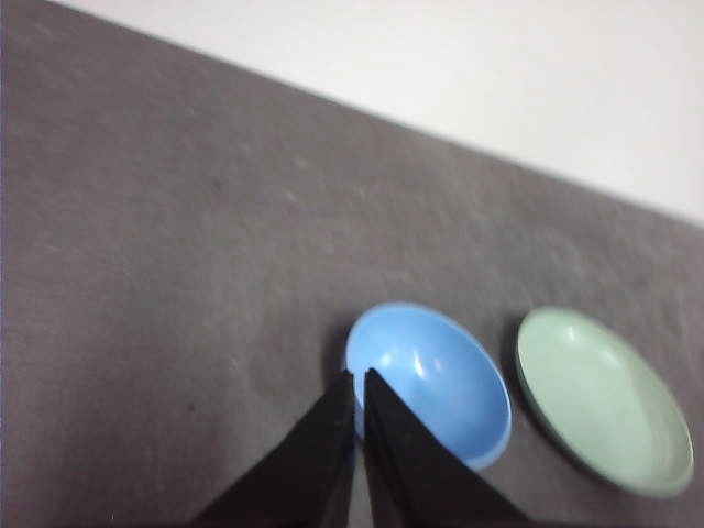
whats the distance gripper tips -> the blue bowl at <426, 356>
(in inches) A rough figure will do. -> about 12 in
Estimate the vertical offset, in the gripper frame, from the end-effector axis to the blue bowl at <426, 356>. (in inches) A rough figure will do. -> 6 in down
